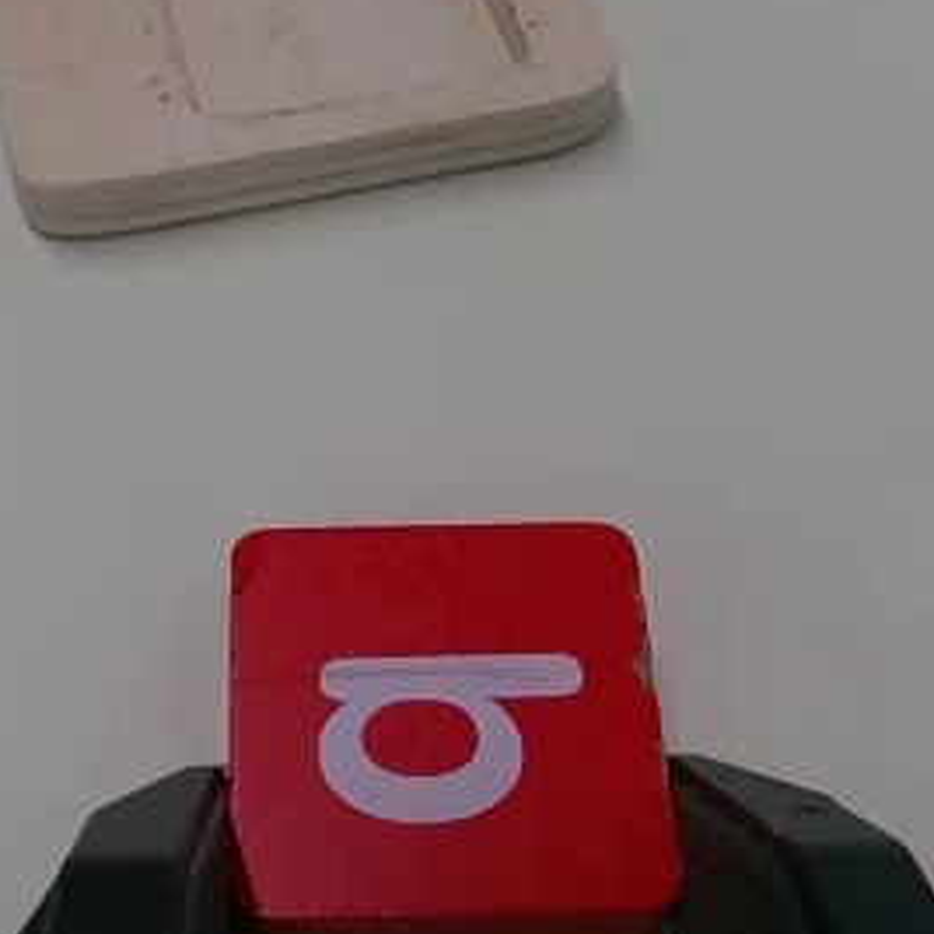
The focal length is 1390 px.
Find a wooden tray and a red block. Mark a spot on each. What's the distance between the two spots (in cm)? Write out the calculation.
Wooden tray: at (229, 22), depth ≈ 14.2 cm
Red block: at (446, 711), depth ≈ 9.7 cm
Difference in the image plane ≈ 7.2 cm
Depth difference = 14.2 - 9.7 = 4.5 cm
Distance = sqrt(difference in the image plane^2 + depth difference^2) = sqrt(7.2^2 + 4.5^2) = 8.5 cm
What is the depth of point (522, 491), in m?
0.13
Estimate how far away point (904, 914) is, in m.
0.07
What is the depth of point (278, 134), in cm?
13.7
